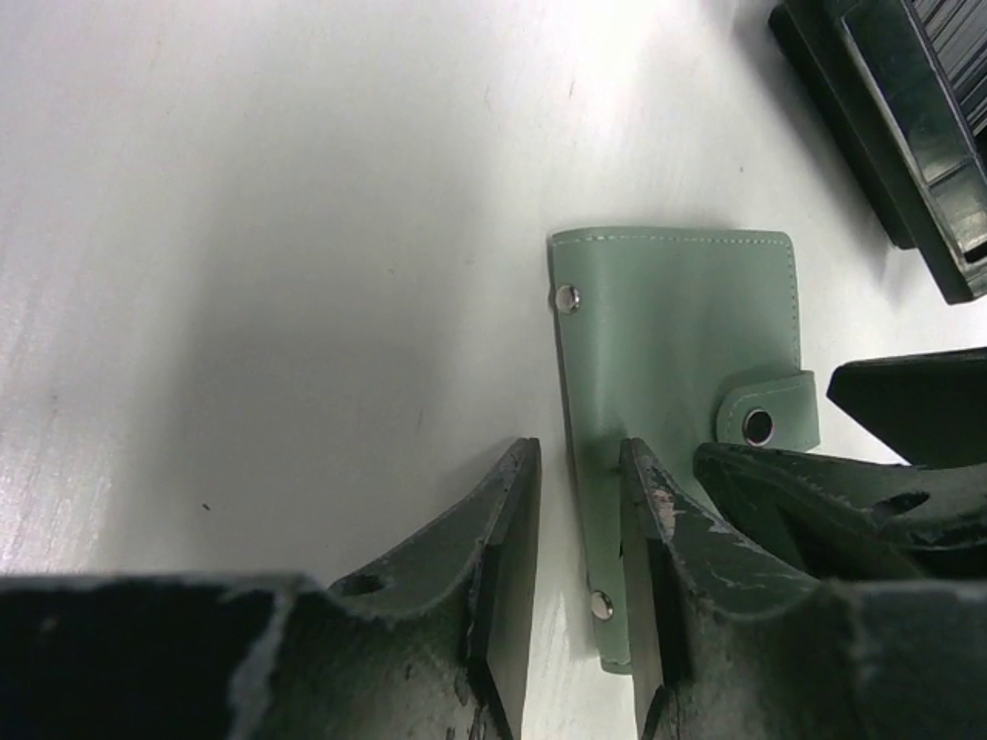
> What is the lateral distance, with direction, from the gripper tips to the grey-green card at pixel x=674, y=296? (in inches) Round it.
For the grey-green card at pixel x=674, y=296: 1 in to the right.
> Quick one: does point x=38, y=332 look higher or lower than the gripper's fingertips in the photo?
In the photo, point x=38, y=332 appears higher than the gripper's fingertips.
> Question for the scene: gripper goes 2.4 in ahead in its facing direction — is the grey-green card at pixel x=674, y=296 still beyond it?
No.
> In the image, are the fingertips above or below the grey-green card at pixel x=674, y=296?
The fingertips appear below the grey-green card at pixel x=674, y=296 in the image.
